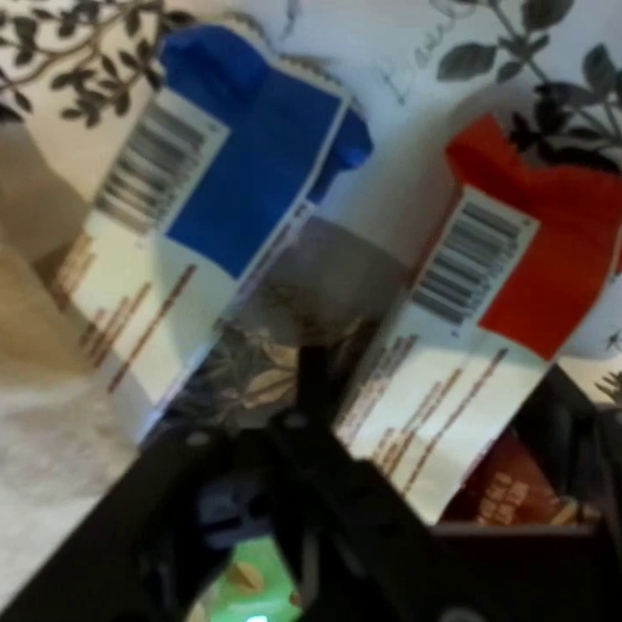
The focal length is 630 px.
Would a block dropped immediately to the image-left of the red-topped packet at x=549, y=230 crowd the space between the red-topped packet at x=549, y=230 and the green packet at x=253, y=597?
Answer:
yes
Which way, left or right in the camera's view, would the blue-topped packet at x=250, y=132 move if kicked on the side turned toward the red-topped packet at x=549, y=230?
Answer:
left
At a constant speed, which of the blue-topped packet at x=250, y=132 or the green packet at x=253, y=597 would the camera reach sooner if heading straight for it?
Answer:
the blue-topped packet
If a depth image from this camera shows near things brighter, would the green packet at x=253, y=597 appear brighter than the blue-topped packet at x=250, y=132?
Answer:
no
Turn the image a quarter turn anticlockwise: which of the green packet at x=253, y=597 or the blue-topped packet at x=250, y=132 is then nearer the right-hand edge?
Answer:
the green packet
